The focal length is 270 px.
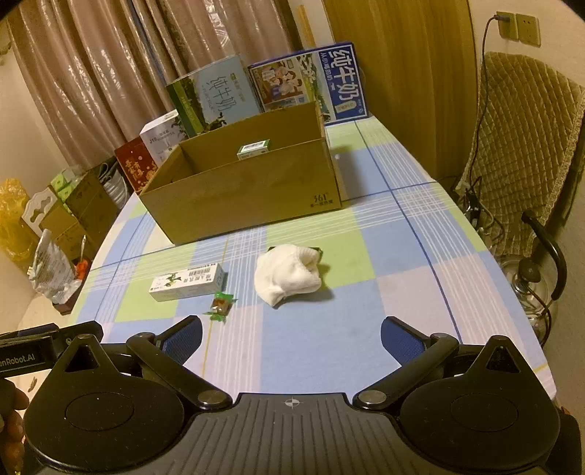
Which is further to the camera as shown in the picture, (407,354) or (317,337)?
(317,337)

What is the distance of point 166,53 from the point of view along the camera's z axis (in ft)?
3.63

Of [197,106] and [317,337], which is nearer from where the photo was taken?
[317,337]

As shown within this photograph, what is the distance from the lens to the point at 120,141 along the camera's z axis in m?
1.40

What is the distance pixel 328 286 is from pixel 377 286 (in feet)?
0.20

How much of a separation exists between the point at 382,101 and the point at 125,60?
4.820 feet

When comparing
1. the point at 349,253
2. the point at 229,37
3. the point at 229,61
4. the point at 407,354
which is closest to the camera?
the point at 407,354

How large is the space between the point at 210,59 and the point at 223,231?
1330mm

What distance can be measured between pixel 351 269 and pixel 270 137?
360mm

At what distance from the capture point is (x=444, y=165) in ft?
2.95

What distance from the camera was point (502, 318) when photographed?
0.23 meters

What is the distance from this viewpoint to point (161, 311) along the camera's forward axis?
39.1cm

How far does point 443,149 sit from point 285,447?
1.07m

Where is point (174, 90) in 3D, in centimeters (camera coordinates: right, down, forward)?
(-29.9, -40.8, 55.3)

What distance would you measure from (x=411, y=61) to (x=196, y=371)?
0.94 metres

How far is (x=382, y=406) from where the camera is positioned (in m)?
0.05

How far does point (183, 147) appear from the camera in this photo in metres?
0.56

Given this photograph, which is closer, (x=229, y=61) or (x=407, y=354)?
(x=407, y=354)

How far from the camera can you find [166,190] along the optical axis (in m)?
0.41

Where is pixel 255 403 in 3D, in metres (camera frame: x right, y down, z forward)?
(-0.009, 0.034, 0.055)

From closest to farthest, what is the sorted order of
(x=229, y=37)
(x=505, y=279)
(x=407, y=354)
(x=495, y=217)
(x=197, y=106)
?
(x=407, y=354)
(x=505, y=279)
(x=197, y=106)
(x=495, y=217)
(x=229, y=37)

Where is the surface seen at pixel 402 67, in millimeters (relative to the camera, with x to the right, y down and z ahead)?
(333, -565, 644)

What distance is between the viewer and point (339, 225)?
41.5 cm
